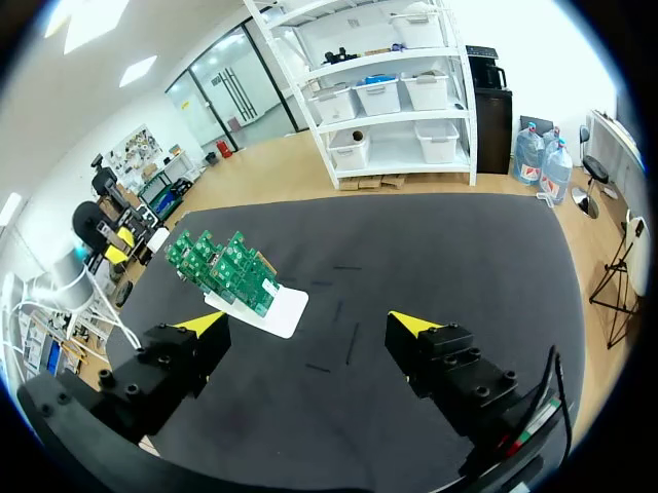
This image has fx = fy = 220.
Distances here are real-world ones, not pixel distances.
What is the distance between pixel 197,400 and pixel 495,167, measured point to point?
Approx. 80.9 in.
What is the distance between pixel 370,311 and pixel 160,131, measured point to point?
Approx. 209.2 in.
What is the distance between pixel 186,100 and pixel 148,304, measured point to point?
Approx. 202.1 in.
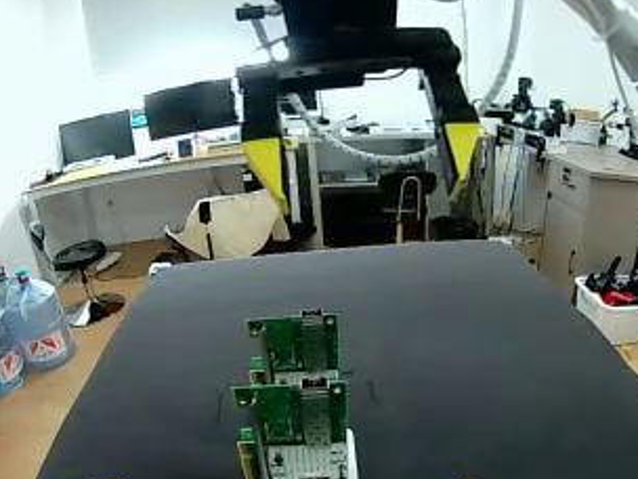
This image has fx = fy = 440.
What is the distance between pixel 416,133 and pixel 338,17, measured point to point?
Approx. 96.2 in.
What is the distance between pixel 320,305 and pixel 72,454, measured point to point?
Approx. 15.3 in.
What is the distance between pixel 290,307 and pixel 588,465, measured point to point?
Approx. 17.4 in.
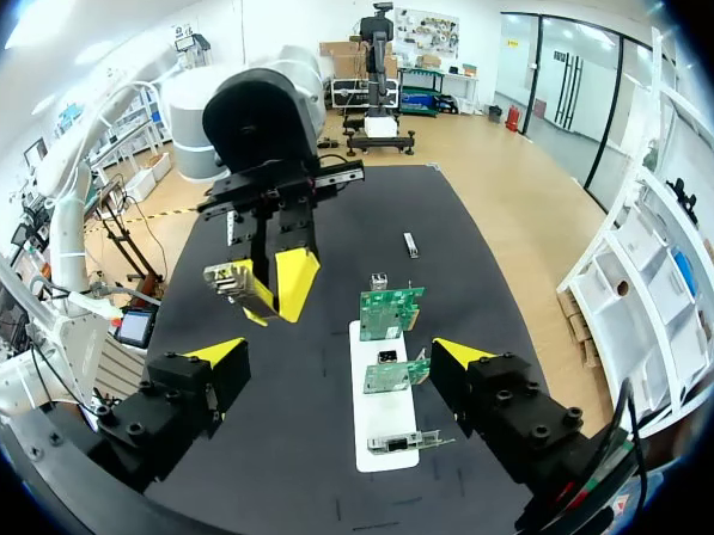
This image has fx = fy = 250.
What is the distance between pixel 501,348 and pixel 364,352, measured point to point?
Approx. 8.9 in.
What is the distance between pixel 376,61 and pixel 333,118, measured point to point?
Approx. 58.1 in.
What is the distance between pixel 266,176 and pixel 477,216, measured point to point?
Approx. 73.5 in.
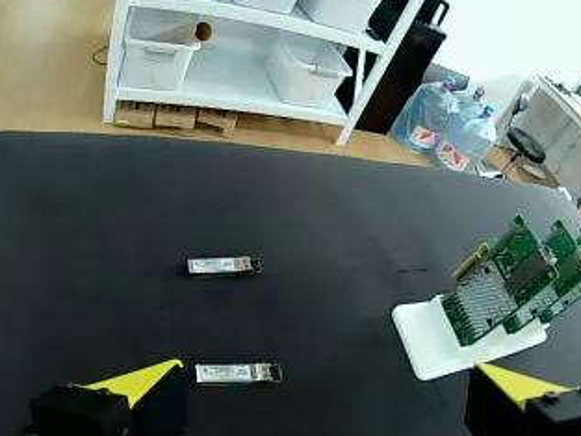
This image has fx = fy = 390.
What is the distance between pixel 290,153 and pixel 561,43, measured point to point?
Approx. 116.9 in.
What is the distance between pixel 457,242 and pixel 260,409, measured point to point?
Approx. 13.6 in.
What is the distance between pixel 574,180 and pixel 578,353, measured point to point?
Approx. 121.5 in.
